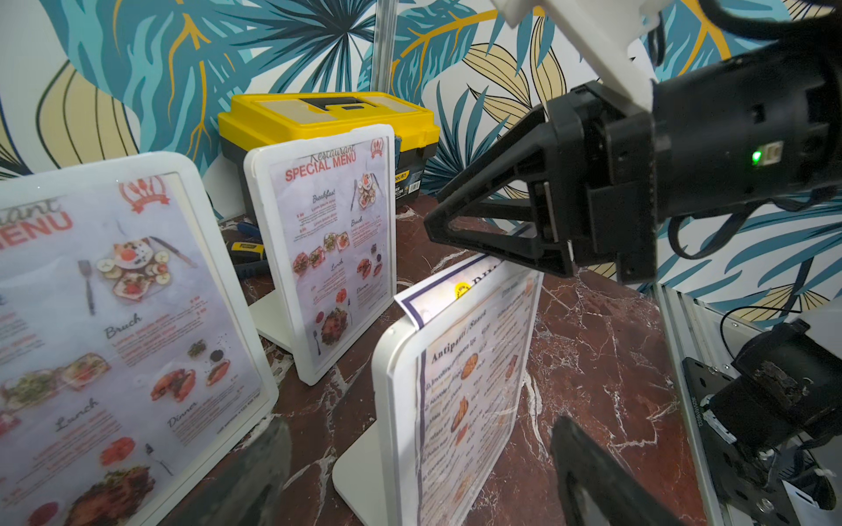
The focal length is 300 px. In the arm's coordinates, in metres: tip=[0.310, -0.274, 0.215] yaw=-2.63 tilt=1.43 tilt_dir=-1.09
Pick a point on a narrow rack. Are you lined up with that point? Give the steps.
Narrow rack: at (474, 386)
Going straight down, the gripper lands: below the image
Error right in the image ~ 0.045 m
Error up in the image ~ 0.058 m
Image right, in the arm's axes = (cos(yaw), sin(yaw)) = (cos(-2.63), sin(-2.63)) = (-0.872, -0.490)
Image up, in the arm's axes = (-sin(yaw), cos(yaw)) = (0.490, -0.872)
Move = error right * image right + error up * image up = 0.045 * (-0.872, -0.490) + 0.058 * (0.490, -0.872) = (-0.011, -0.073) m
Goal = tip + move = (0.310, -0.274) + (-0.011, -0.073) = (0.299, -0.347) m
Distance to move = sqrt((-0.011)**2 + (-0.073)**2) = 0.074 m
Lined up (within 0.02 m)? 0.074 >= 0.02, so no
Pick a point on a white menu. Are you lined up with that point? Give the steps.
White menu: at (440, 299)
Going straight down, the gripper lands: below the image
Error right in the image ~ 0.005 m
Error up in the image ~ 0.046 m
Image right, in the arm's axes = (cos(yaw), sin(yaw)) = (cos(-2.63), sin(-2.63)) = (-0.872, -0.490)
Image up, in the arm's axes = (-sin(yaw), cos(yaw)) = (0.490, -0.872)
Move = error right * image right + error up * image up = 0.005 * (-0.872, -0.490) + 0.046 * (0.490, -0.872) = (0.018, -0.043) m
Goal = tip + move = (0.310, -0.274) + (0.018, -0.043) = (0.328, -0.317) m
Distance to move = sqrt(0.018**2 + (-0.043)**2) = 0.047 m
Lined up (within 0.02 m)? 0.047 >= 0.02, so no
